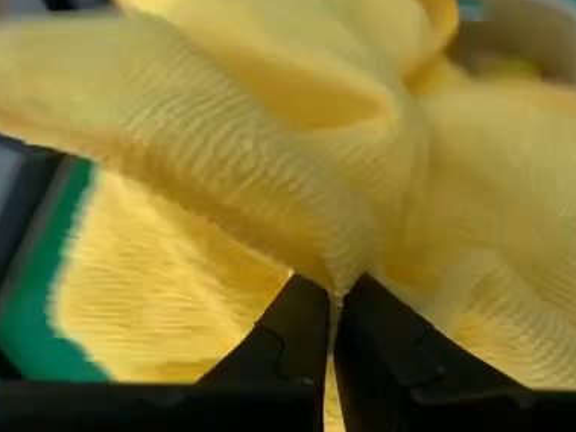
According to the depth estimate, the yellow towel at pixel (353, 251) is 4.0 inches from the camera.
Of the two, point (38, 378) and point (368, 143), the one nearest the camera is point (368, 143).
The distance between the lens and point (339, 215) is 4.0 inches.
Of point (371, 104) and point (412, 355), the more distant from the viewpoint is point (371, 104).
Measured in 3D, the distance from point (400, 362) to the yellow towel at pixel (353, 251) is 1.5 inches.
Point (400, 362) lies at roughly 2.6 inches from the camera.
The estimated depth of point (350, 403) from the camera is 3.3 inches.
